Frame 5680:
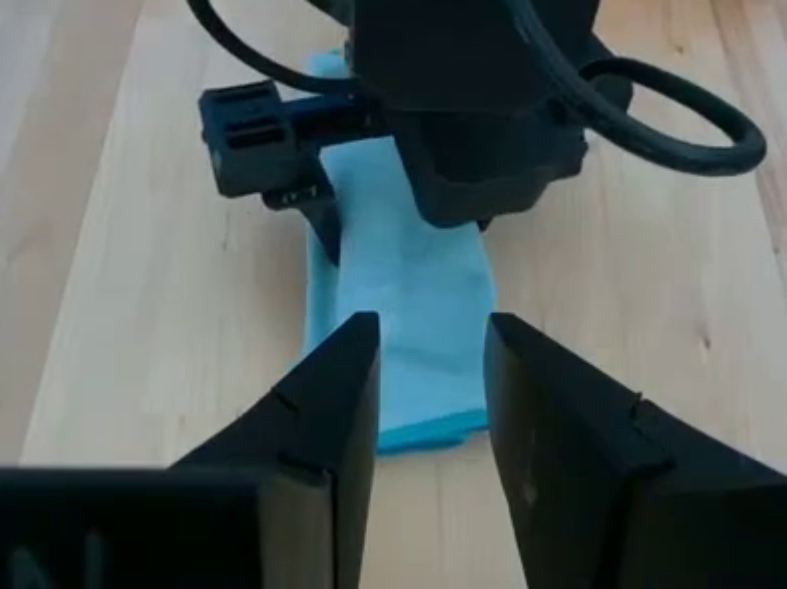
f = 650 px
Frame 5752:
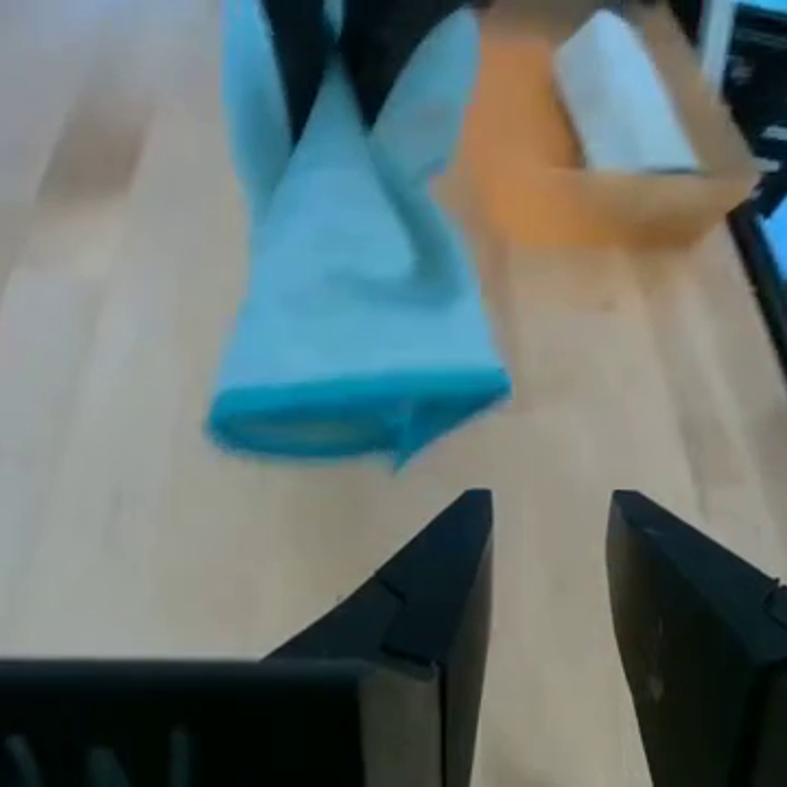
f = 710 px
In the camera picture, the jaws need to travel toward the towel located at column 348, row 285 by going up.
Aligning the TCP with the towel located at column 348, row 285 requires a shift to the left.
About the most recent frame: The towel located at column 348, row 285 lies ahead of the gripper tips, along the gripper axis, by 109 millimeters.
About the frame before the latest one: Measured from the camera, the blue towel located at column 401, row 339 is 293 millimeters away.
